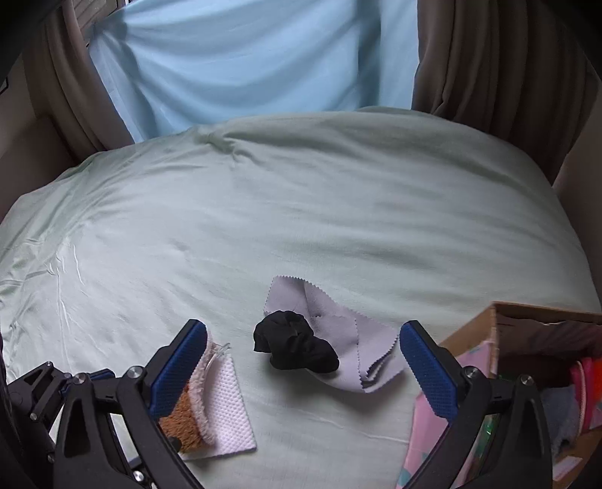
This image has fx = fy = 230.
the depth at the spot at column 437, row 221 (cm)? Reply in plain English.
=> Relative to the camera, the spot at column 437, row 221 sits at a depth of 26.8 cm.
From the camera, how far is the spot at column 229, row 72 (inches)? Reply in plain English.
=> The z-distance from the camera to the spot at column 229, row 72 is 22.6 in.
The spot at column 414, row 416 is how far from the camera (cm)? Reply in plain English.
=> The z-distance from the camera to the spot at column 414, row 416 is 15.2 cm.
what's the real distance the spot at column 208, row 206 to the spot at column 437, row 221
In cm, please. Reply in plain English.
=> A straight line from the spot at column 208, row 206 to the spot at column 437, row 221 would be 33.3 cm long.
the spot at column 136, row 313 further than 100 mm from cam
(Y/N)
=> Y
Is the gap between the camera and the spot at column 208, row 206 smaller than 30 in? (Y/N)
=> Y
